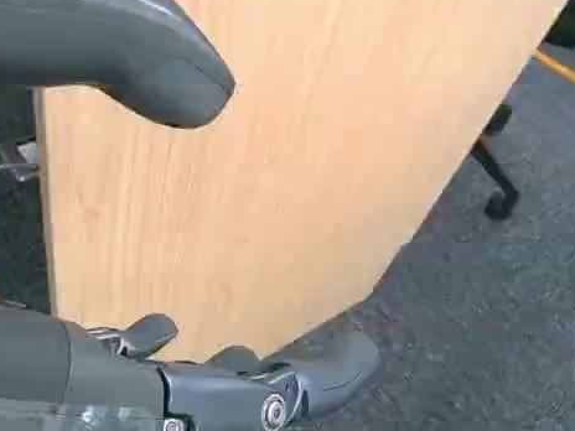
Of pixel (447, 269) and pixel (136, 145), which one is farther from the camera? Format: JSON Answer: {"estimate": "pixel (447, 269)"}
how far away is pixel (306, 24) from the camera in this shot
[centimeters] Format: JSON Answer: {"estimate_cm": 36.0}
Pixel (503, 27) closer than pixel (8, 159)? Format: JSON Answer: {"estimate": true}
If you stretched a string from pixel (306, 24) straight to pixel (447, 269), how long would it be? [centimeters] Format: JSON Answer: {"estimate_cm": 83.9}
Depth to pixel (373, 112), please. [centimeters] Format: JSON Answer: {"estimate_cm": 50.7}
